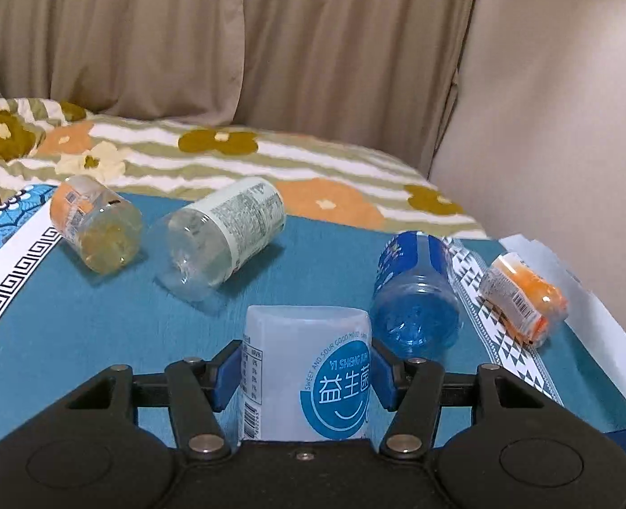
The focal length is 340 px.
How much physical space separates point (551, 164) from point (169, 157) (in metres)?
1.111

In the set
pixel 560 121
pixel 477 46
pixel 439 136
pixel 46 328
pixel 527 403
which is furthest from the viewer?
pixel 439 136

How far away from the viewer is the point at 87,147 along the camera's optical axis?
0.800 metres

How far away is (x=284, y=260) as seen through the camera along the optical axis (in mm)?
284

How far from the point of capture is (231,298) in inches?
9.22

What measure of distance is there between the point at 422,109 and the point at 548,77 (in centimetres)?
64.8

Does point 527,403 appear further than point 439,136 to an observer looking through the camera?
No

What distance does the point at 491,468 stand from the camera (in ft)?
0.154

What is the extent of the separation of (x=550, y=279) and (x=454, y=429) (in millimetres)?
267

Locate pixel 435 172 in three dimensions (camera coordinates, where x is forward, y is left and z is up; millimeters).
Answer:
(1439, -561, 381)

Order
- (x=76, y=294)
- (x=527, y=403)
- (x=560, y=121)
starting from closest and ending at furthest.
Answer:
1. (x=527, y=403)
2. (x=76, y=294)
3. (x=560, y=121)

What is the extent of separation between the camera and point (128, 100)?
1066 millimetres

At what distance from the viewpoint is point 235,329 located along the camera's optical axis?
0.210 m

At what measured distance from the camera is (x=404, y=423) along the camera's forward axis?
0.218 feet

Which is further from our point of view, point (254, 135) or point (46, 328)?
point (254, 135)

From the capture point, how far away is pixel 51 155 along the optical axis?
744 millimetres

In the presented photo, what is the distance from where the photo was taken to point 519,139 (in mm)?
931

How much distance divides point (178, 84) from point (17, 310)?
1139 millimetres

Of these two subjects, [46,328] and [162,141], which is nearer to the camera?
[46,328]

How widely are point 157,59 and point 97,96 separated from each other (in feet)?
1.044

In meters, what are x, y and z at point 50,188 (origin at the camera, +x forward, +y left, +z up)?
(0.305, 0.314, 0.084)

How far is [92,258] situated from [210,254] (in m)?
0.093

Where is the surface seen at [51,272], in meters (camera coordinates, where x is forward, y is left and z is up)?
(0.206, 0.207, -0.011)
